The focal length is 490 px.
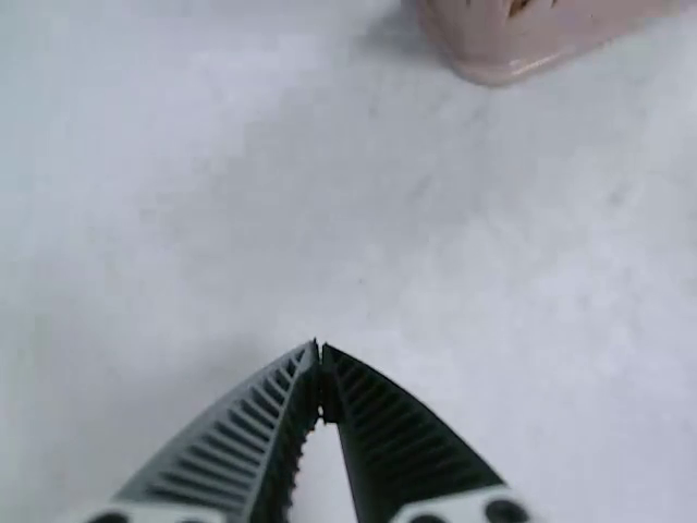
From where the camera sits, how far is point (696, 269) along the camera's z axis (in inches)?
6.47

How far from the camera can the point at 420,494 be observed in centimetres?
8.7

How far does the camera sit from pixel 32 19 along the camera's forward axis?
216 millimetres

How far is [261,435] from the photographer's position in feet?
0.323

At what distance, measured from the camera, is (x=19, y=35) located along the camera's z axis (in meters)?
0.214

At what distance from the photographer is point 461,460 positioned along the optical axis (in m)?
0.094

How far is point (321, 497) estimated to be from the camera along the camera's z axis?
150mm
